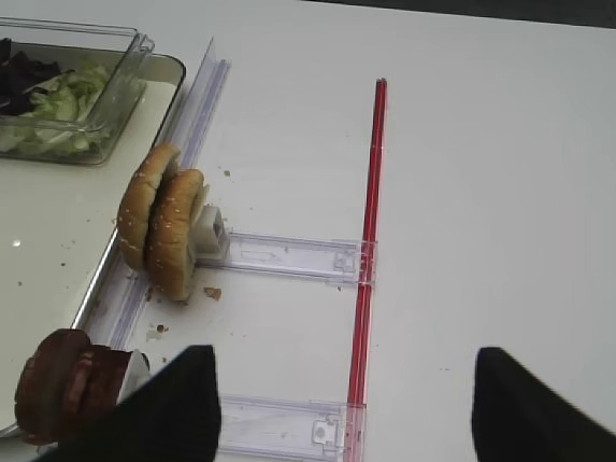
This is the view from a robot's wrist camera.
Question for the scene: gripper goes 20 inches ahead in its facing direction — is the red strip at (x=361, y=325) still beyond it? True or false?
false
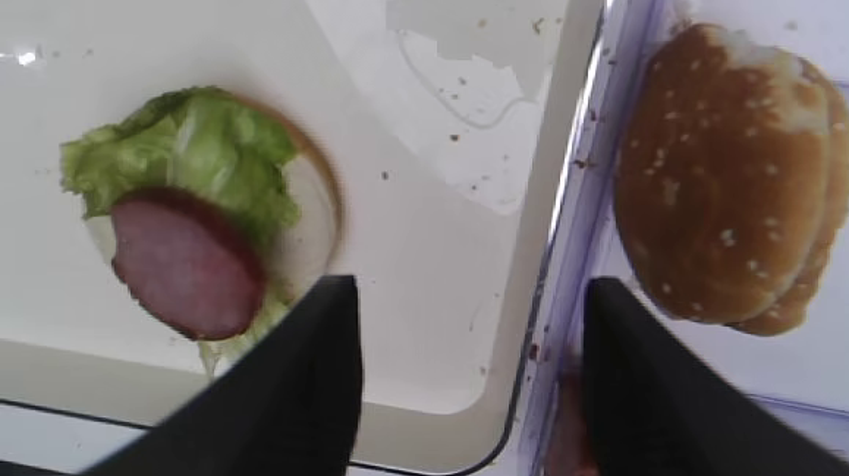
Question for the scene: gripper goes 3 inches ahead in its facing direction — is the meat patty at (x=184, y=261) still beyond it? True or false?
true
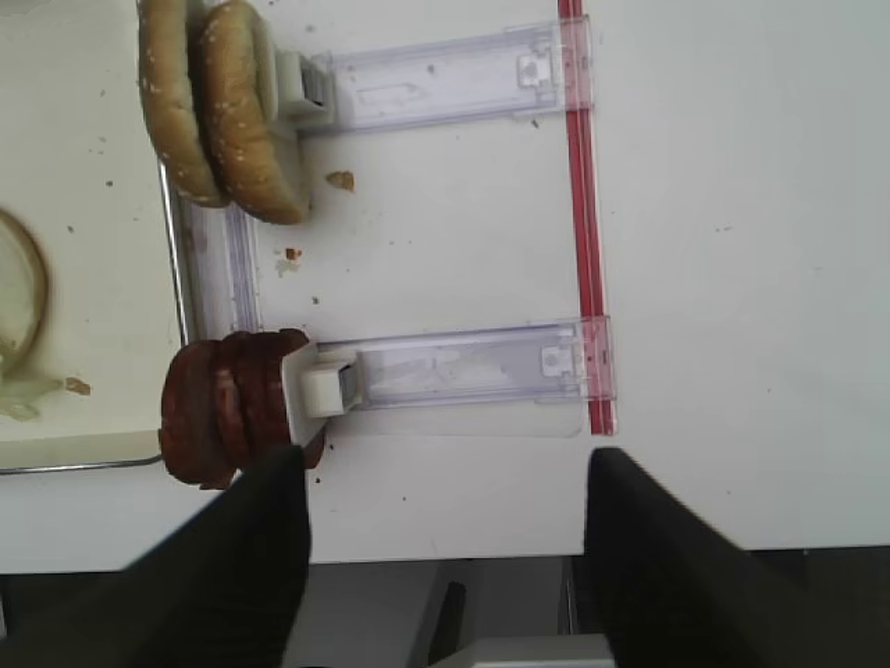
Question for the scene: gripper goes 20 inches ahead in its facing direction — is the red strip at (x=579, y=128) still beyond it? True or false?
false
